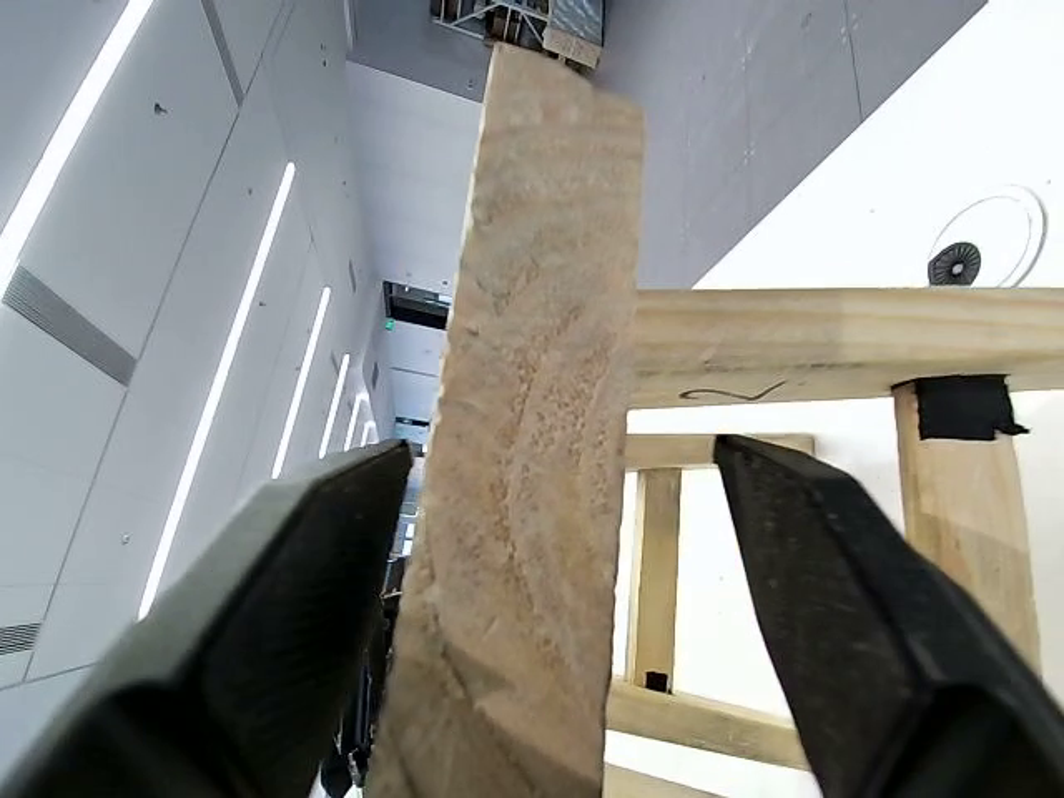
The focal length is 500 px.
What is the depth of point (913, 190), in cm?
27.1
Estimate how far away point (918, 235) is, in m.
0.264
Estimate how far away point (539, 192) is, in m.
0.090
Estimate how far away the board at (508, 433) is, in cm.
8.0
